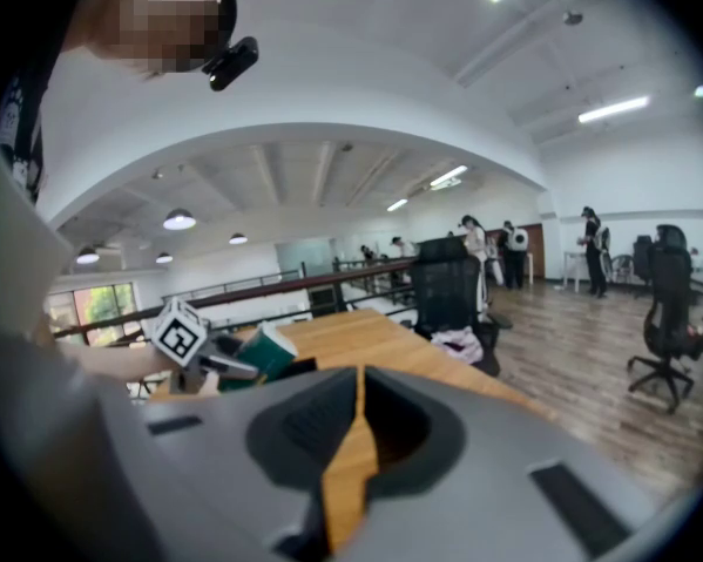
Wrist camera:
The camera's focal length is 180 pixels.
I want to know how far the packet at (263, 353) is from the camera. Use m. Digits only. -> 0.30
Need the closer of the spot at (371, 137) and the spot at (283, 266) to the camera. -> spot at (371, 137)
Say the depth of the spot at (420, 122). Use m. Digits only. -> 1.27
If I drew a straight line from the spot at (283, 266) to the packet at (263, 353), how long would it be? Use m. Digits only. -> 6.28
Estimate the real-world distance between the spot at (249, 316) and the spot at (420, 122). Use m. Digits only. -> 6.79
